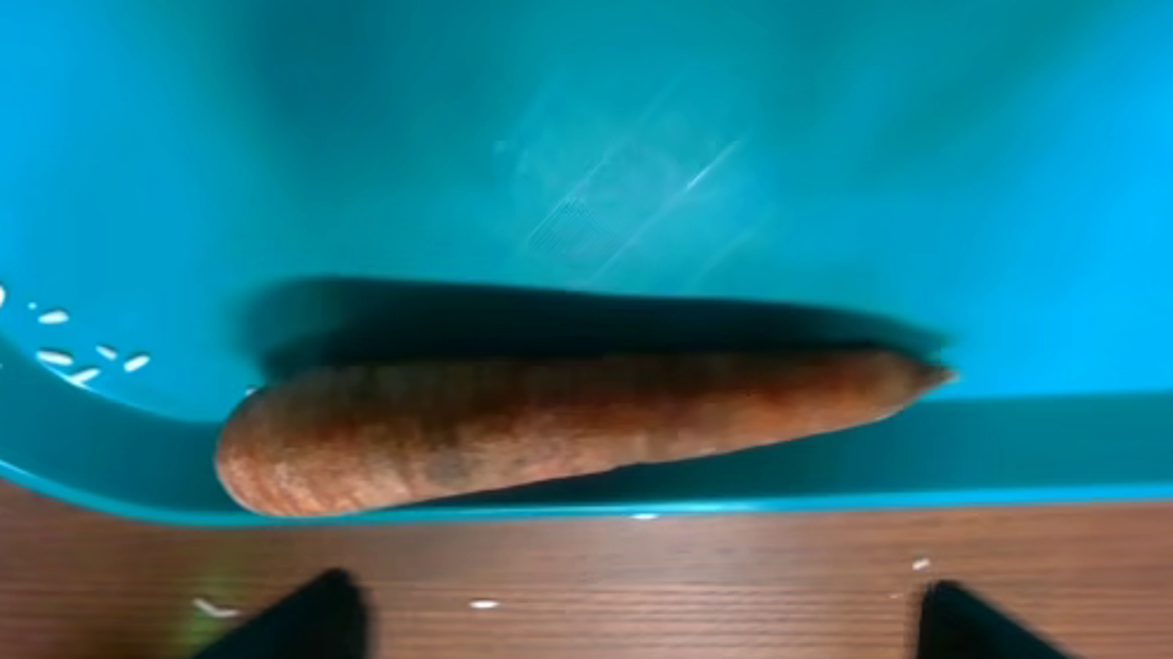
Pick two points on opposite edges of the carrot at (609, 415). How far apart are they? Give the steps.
Actual size ≈ 12.3 cm
Endpoints: (217, 451), (935, 386)
Size in the image = √((935 - 217)² + (451 - 386)²) = 721 px
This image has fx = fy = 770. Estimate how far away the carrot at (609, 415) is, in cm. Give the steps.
Depth = focal length × actual size / size in the image = 770 × 12.3 / 721 = 13.1 cm
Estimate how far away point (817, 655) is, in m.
0.220
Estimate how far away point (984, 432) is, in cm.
14.6
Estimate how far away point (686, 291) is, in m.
0.132
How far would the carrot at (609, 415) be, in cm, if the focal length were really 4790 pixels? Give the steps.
Depth = focal length × actual size / size in the image = 4790 × 12.3 / 721 = 81.7 cm
